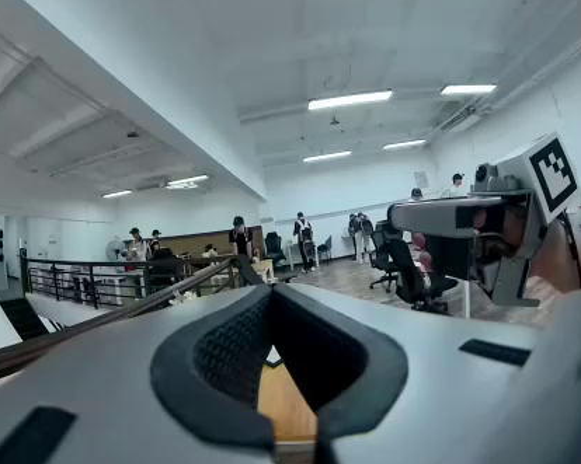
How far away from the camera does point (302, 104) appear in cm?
379.5

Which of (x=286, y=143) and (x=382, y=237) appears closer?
(x=382, y=237)

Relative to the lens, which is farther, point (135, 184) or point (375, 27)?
point (135, 184)

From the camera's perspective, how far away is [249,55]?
2386mm

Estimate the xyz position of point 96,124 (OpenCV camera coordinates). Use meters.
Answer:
(-3.775, -1.932, 2.734)

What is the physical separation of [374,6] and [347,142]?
4.206 m

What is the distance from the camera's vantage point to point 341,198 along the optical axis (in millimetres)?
6872

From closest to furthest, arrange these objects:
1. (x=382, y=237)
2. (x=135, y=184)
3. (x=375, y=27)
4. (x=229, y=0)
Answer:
(x=229, y=0) → (x=375, y=27) → (x=382, y=237) → (x=135, y=184)

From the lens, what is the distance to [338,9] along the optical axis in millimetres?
1789

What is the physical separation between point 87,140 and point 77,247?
4.069 metres

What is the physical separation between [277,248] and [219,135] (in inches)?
184.78

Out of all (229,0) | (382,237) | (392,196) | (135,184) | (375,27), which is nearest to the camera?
(229,0)

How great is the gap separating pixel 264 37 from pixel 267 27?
16.7cm

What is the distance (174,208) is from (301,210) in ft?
13.994

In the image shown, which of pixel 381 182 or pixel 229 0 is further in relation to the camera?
pixel 381 182

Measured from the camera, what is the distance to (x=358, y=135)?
18.910ft

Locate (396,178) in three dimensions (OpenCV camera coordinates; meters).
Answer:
(3.711, -1.722, 6.895)

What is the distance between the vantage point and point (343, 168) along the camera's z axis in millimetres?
6786

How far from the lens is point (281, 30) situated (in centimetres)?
203.1

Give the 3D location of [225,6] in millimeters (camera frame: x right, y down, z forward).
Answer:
(-694, -2570, 1494)

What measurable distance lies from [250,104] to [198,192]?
386.4 cm

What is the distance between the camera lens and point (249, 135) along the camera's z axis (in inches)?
182.17

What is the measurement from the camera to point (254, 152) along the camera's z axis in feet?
18.100
